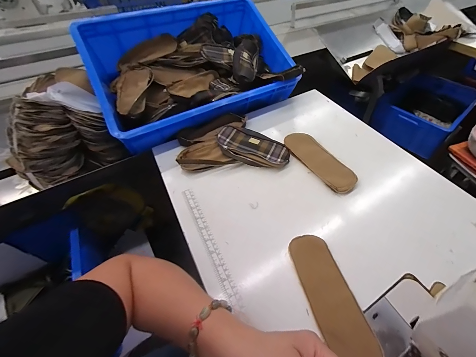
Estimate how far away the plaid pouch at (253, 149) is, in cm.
56.5
